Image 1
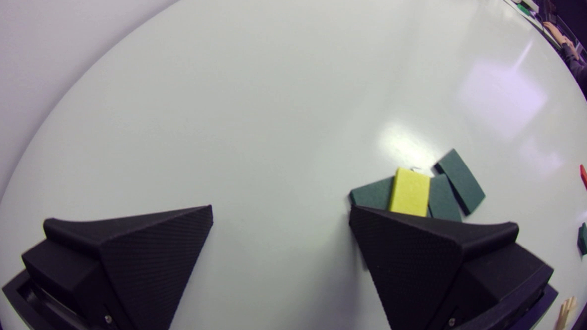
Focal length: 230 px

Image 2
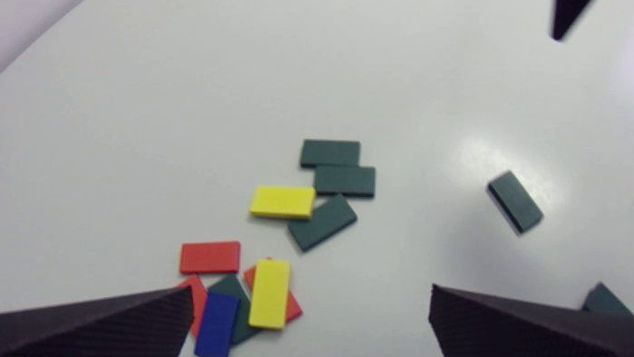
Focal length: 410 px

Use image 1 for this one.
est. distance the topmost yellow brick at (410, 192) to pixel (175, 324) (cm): 15.1
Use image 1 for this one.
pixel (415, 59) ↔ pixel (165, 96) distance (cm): 22.9
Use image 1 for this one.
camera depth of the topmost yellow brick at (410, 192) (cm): 10.9
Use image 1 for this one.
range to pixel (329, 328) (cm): 9.3
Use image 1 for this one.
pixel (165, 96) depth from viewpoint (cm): 16.8
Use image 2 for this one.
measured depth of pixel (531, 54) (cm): 32.9
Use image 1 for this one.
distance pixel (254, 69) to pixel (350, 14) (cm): 13.9
